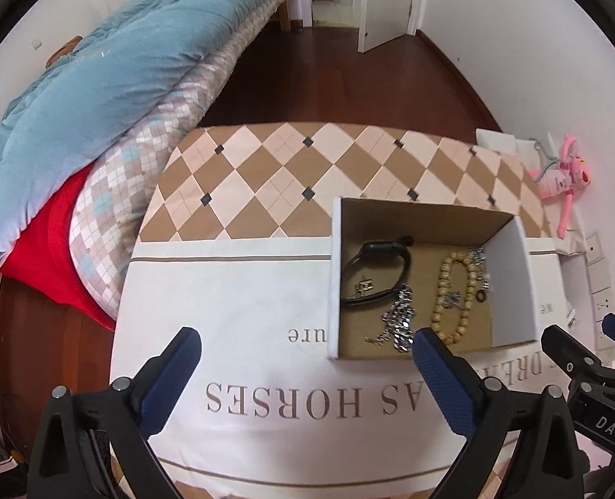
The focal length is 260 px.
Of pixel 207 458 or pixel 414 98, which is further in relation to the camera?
pixel 414 98

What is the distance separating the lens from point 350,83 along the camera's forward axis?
1091 mm

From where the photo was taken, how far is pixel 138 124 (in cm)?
33.1

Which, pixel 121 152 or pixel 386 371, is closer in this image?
pixel 386 371

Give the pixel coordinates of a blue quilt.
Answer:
(92, 82)

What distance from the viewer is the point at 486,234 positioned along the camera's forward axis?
21.9 cm

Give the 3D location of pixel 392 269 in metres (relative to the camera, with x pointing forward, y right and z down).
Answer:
(0.241, 0.083, 0.020)

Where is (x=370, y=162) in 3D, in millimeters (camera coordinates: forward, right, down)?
(298, 77, -108)

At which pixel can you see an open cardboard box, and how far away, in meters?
(337,271), 0.171 meters

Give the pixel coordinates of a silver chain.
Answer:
(399, 321)

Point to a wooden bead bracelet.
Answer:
(456, 292)

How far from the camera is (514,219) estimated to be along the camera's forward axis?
18.4 centimetres

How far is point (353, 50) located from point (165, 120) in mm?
1517

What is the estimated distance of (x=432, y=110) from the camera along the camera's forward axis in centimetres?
101.2

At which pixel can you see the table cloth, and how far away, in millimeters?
(260, 188), 288 millimeters

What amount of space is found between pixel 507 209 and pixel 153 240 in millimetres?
454

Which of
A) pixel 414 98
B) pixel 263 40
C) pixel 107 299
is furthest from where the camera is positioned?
pixel 263 40

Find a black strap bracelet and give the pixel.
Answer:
(381, 273)

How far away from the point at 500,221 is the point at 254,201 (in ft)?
0.853

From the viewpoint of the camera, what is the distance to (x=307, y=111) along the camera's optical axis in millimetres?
999

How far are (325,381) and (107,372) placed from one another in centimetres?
85.0

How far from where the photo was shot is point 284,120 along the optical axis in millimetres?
978

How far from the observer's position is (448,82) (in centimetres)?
114.0
